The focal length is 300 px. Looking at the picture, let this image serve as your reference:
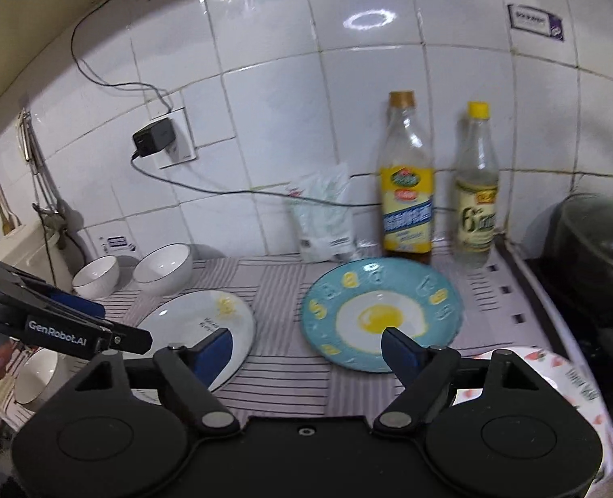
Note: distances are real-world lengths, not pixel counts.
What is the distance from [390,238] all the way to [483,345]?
205mm

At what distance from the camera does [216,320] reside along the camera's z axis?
41.3 centimetres

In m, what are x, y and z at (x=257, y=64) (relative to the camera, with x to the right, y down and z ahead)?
(-0.071, -0.274, 0.383)

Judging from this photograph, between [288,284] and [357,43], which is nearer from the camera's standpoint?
[357,43]

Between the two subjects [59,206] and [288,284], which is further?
[59,206]

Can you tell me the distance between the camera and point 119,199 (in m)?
0.53

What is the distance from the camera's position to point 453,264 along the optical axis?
435 millimetres

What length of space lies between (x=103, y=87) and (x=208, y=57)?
0.23 m

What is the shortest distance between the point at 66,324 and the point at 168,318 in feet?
1.02

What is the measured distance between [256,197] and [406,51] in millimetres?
338

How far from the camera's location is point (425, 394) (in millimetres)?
64

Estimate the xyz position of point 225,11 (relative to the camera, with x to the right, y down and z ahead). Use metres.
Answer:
(-0.119, -0.358, 0.336)

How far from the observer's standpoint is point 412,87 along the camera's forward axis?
0.38 meters

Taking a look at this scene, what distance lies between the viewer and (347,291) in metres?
0.41

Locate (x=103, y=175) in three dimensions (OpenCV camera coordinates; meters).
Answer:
(-0.413, -0.156, 0.505)

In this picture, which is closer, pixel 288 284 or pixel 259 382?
pixel 259 382

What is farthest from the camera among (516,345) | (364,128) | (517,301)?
(364,128)

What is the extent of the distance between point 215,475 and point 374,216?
481 millimetres

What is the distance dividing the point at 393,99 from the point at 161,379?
1.271 feet

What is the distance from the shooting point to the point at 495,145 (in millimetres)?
395

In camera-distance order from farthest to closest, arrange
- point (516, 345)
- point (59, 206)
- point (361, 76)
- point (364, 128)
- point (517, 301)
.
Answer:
point (59, 206)
point (364, 128)
point (361, 76)
point (517, 301)
point (516, 345)

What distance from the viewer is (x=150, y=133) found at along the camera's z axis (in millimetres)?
380

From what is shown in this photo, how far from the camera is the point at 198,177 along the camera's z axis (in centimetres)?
49.4
